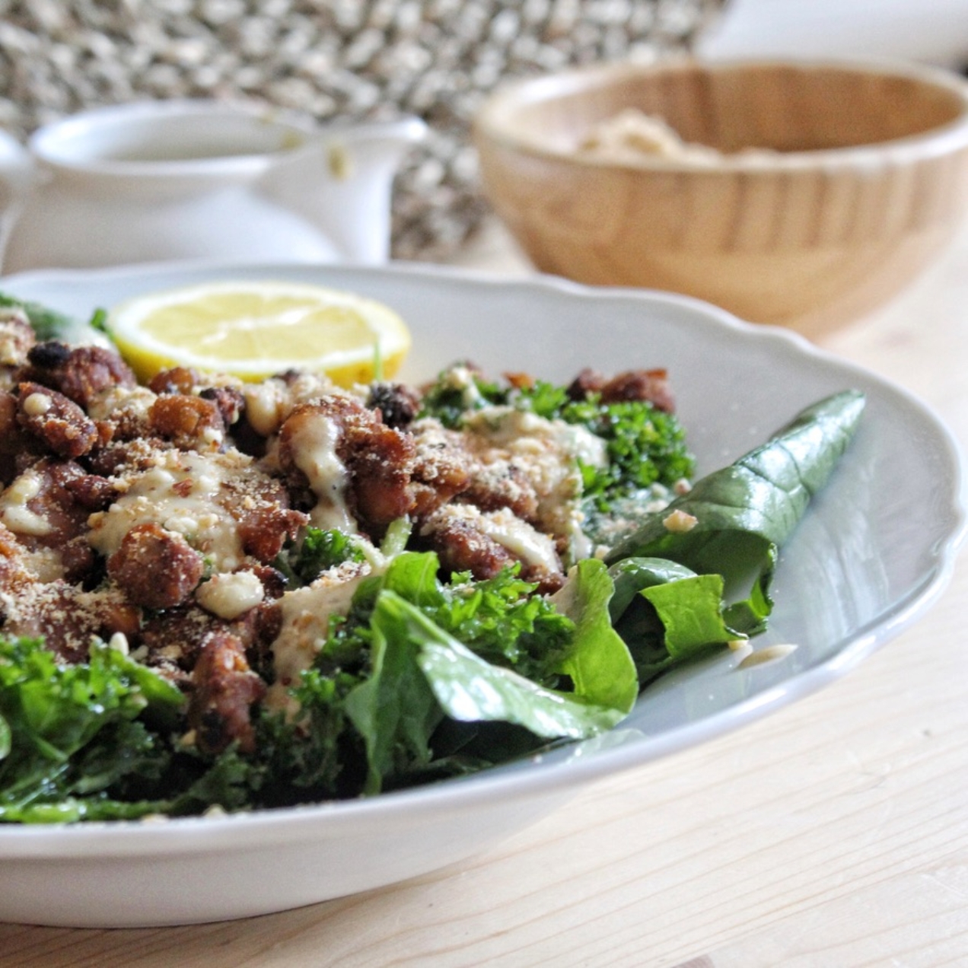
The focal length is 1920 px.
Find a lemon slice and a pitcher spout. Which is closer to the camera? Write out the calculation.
Lemon slice: pixel (259, 332), depth: about 40.2 cm
Pitcher spout: pixel (348, 185), depth: about 47.1 cm
Comparison: 40.2 < 47.1
Closer: lemon slice
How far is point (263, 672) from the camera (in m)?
0.30
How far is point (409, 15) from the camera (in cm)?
53.6
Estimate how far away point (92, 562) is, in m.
0.31
